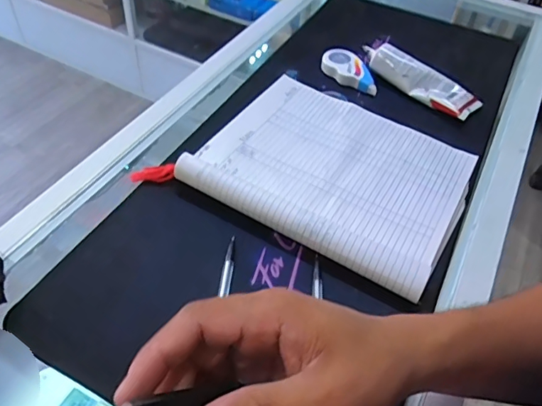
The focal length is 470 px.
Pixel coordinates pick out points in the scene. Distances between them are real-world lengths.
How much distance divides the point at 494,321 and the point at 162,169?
320mm

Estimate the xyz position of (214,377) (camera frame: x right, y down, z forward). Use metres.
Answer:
(-0.031, 0.095, 0.255)

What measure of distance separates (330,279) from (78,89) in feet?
6.461

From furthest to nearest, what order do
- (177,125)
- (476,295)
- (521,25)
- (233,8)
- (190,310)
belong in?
(233,8), (521,25), (177,125), (476,295), (190,310)

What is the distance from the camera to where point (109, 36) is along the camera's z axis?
186.3cm

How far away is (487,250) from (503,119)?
0.222m

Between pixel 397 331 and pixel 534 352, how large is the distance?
108 mm

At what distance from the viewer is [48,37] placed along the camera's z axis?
6.550ft

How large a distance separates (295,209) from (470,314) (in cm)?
17.4

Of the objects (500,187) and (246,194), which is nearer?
(246,194)

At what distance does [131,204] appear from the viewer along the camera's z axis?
1.471 ft

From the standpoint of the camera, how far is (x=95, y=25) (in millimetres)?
1847

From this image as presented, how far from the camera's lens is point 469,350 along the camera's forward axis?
273 millimetres

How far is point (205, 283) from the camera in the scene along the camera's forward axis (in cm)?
39.9

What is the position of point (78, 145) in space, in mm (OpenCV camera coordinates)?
(-748, -225, 1837)

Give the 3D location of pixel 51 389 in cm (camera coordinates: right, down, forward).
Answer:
(-15.4, 13.1, 33.2)

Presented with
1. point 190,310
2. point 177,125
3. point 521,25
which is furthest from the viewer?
point 521,25

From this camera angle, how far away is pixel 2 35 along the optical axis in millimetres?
2118

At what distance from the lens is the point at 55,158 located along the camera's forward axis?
1.790 meters

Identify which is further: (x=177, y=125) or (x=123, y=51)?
(x=123, y=51)

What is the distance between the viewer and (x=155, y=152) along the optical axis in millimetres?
667

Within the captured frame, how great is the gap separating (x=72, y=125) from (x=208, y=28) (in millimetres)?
699

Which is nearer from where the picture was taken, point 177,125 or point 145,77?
point 177,125
